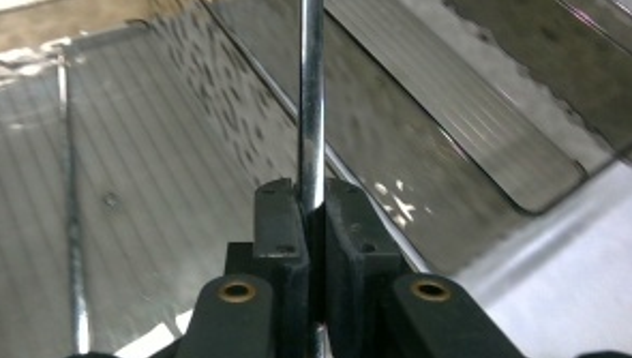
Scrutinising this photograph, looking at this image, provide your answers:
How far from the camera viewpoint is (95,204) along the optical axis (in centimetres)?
22.9

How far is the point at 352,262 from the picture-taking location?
7.7 cm

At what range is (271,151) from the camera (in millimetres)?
225

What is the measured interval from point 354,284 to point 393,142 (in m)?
0.171

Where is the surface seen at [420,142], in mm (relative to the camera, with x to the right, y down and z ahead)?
(48, -17, 224)

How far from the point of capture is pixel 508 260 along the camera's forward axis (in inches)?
10.89

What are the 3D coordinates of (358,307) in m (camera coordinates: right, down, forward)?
(0.007, 0.021, 0.077)

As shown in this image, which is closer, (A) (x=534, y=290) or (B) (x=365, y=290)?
(B) (x=365, y=290)

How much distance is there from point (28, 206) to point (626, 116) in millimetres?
341

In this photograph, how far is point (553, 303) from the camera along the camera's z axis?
0.268 meters

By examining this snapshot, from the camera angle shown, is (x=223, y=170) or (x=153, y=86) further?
(x=153, y=86)

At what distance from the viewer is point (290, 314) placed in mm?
78

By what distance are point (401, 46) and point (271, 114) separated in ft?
0.615

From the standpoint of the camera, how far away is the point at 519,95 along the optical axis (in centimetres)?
34.5

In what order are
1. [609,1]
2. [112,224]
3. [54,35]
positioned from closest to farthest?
1. [112,224]
2. [54,35]
3. [609,1]

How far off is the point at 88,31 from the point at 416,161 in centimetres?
22.5

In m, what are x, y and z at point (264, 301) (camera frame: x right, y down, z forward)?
(-0.008, 0.018, 0.069)

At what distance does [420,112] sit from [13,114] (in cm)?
22.1

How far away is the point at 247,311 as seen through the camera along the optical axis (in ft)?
0.216

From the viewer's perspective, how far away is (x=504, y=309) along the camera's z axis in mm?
258

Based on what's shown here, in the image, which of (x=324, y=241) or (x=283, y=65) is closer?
(x=324, y=241)

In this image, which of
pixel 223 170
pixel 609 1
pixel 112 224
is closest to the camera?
pixel 112 224

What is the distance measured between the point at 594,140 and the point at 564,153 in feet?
0.071
